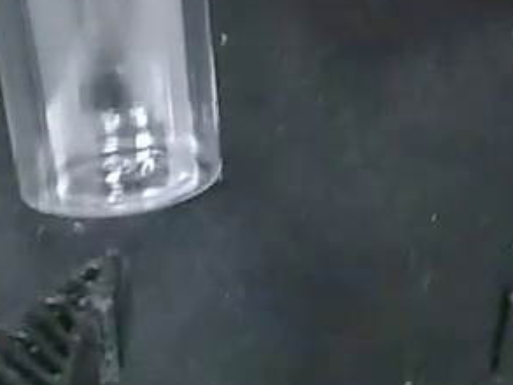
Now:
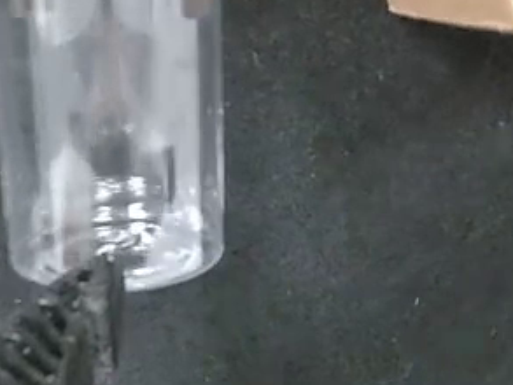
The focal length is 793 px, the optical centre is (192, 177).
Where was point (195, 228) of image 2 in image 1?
[192, 152]
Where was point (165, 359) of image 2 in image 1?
[188, 281]
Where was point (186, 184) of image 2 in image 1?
[180, 113]
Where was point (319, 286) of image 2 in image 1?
[334, 206]
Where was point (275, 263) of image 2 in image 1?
[289, 185]
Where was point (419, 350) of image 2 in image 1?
[439, 266]
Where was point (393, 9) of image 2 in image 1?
out of view
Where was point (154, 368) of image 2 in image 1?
[178, 289]
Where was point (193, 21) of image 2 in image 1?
out of view
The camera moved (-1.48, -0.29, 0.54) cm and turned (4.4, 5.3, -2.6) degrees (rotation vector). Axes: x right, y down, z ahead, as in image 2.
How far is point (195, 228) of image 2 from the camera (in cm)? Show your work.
Match in image 1: (192, 152)
Lens distortion: small
Corrected for the turn = (192, 152) rotated by (-4.4, -5.3, 2.6) degrees = (118, 211)
Parallax in x = 118 - 195 = -77 px
Pixels from centre = 118 - 192 = -74 px
Depth = (focal length × move right - pixels from centre × move ahead) / parallax = (793 × (-1.48) - (-74) × 0.54) / (-77) = (-1173.64 - (-39.96)) / (-77) = -1133.68 / (-77) = 14.7 cm
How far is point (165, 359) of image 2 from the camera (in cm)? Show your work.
Match in image 1: (188, 281)
Lens distortion: small
Corrected for the turn = (188, 281) rotated by (-4.4, -5.3, 2.6) degrees = (108, 342)
Parallax in x = 108 - 165 = -57 px
Pixels from centre = 108 - 192 = -84 px
Depth = (focal length × move right - pixels from centre × move ahead) / parallax = (793 × (-1.48) - (-84) × 0.54) / (-57) = (-1173.64 - (-45.36)) / (-57) = -1128.28 / (-57) = 19.8 cm
